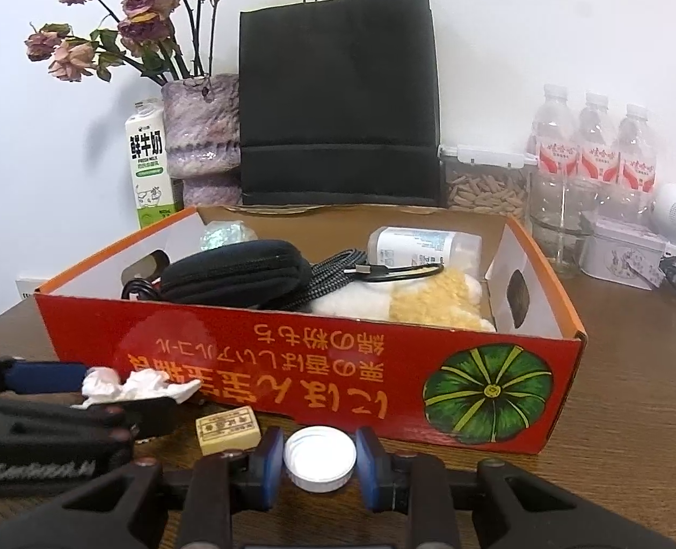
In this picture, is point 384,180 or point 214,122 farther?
point 214,122

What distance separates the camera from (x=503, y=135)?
0.512 meters

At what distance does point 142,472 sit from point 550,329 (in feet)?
0.616

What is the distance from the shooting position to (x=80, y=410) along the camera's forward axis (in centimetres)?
11.1

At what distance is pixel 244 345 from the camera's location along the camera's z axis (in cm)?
18.6

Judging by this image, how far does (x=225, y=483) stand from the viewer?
7.3cm

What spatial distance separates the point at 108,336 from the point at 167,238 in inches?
6.97

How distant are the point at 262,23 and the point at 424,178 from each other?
11.76 inches

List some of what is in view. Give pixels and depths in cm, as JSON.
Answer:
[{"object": "tissue", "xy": [131, 386], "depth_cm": 19.1}, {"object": "small tan eraser", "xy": [227, 427], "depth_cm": 18.6}, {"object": "plush toy", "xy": [427, 299], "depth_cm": 22.2}, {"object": "white bottle cap", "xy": [319, 457], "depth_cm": 11.8}, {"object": "box", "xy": [298, 378], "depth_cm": 18.6}]

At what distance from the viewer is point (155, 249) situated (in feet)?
1.154

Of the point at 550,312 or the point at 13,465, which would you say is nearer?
the point at 13,465

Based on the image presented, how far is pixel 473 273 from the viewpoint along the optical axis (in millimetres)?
279

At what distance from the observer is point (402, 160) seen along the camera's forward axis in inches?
18.03

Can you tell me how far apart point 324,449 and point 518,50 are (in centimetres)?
57.1

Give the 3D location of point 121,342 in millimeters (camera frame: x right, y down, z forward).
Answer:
(-129, 36, 210)

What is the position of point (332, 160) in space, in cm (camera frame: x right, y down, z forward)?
(-0.6, -14.4, 48.8)

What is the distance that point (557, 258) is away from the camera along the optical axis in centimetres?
41.1

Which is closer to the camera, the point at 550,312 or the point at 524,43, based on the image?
the point at 550,312
